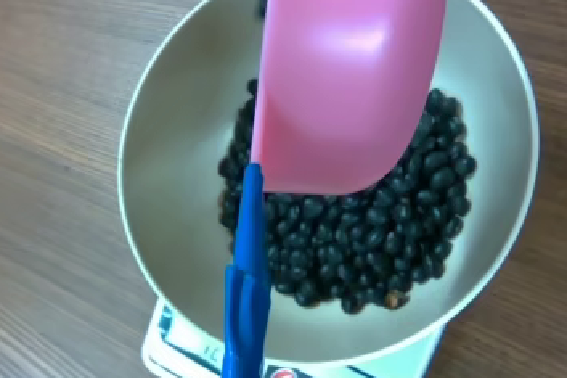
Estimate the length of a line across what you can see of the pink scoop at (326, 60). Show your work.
True span ≈ 3.9 cm
Opposite edges: (263, 54), (432, 71)
Span in the image = sqrt((432 - 263)^2 + (71 - 54)^2) = 170 px
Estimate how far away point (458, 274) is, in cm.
21.3
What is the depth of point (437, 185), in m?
0.231
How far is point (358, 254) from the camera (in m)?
0.239
